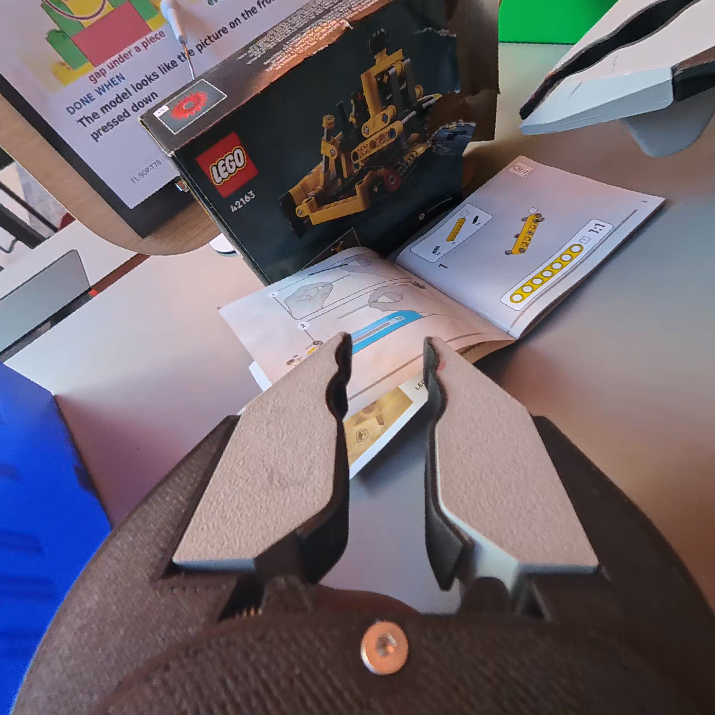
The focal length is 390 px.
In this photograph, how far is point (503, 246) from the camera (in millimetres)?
231

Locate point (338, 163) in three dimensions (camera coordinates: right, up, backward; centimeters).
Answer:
(-0.8, 9.8, -20.5)

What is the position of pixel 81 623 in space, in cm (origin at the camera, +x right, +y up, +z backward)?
(-3.9, -3.8, -5.8)

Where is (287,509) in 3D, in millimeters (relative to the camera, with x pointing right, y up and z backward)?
(-12, -28, -72)

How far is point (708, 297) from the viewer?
173mm

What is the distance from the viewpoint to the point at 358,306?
0.189 meters

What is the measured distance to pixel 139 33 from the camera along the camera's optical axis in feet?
0.732

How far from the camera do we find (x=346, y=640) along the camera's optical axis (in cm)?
4.9

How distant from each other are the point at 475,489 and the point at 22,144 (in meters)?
0.270

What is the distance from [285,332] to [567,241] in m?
0.166

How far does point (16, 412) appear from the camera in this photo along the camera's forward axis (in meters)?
0.246

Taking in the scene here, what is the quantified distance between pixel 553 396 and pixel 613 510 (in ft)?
0.390

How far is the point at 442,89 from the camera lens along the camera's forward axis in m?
0.202

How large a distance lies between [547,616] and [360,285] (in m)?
0.166

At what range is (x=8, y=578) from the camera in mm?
143

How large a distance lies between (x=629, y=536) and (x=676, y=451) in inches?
4.60

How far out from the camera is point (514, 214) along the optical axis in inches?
9.59

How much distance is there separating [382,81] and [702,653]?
8.89 inches
